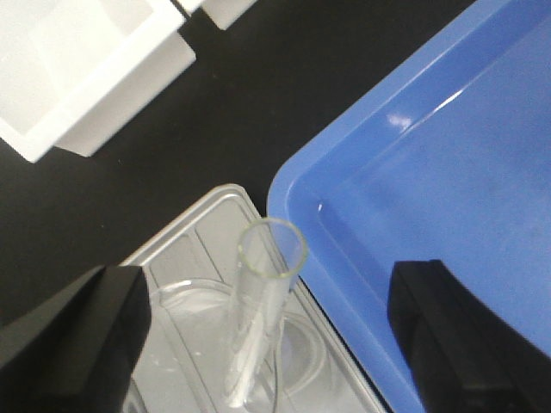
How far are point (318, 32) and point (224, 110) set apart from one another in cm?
9.3

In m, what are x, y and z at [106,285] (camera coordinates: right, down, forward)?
(-0.037, 0.022, 0.100)

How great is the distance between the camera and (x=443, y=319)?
8.8cm

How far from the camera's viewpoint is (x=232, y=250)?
0.964ft

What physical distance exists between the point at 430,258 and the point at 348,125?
90 mm

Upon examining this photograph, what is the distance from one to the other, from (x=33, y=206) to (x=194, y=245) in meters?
0.18

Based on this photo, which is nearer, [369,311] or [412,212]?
[369,311]

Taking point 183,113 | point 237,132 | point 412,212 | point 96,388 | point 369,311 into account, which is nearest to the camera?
point 96,388

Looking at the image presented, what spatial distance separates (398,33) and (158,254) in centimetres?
23.2

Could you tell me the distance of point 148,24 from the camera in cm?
30.2

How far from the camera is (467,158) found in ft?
0.83

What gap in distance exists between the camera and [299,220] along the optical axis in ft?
0.84

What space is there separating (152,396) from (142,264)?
3.55 inches

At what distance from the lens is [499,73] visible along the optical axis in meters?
0.26

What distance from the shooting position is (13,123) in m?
0.32

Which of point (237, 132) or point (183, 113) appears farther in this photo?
point (183, 113)

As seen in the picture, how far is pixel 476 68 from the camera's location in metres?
0.26

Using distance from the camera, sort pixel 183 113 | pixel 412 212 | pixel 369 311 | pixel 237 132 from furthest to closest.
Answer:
pixel 183 113, pixel 237 132, pixel 412 212, pixel 369 311

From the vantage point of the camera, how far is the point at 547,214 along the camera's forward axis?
8.96 inches

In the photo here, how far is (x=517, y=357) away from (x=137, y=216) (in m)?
0.30

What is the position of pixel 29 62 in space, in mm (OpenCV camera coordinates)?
(-226, -123, 413)

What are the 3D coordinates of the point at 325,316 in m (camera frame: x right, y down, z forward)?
(0.035, 0.074, 0.249)
